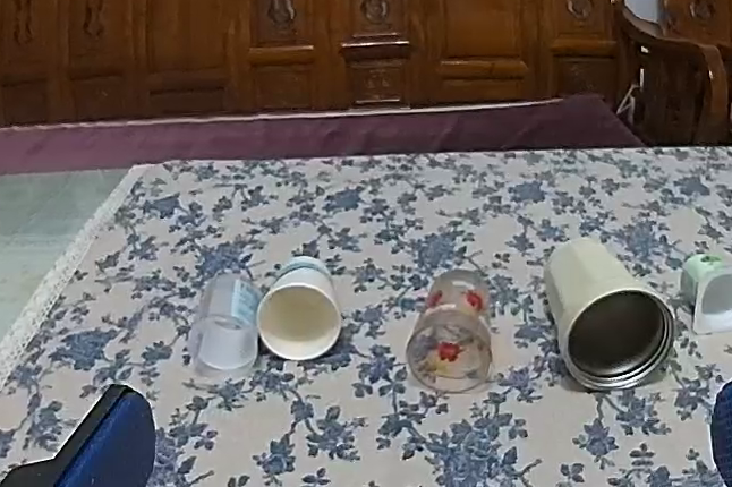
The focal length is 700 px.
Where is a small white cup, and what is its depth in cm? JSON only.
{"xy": [720, 297], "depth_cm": 59.0}
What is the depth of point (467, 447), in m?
0.48
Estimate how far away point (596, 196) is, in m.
0.88
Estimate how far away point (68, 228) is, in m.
0.80
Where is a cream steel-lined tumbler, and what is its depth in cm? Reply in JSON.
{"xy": [606, 318], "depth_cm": 55.2}
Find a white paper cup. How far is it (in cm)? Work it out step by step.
Position in the image: (300, 313)
Edges: (282, 269), (311, 359)
Apparent size = sqrt((311 - 282)^2 + (359 - 269)^2) = 95 px
Real size: about 8.1 cm
Depth = focal length * real size / apparent size = 700 * 8.1 / 95 = 59.7 cm
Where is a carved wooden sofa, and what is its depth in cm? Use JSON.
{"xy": [255, 9], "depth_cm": 158.4}
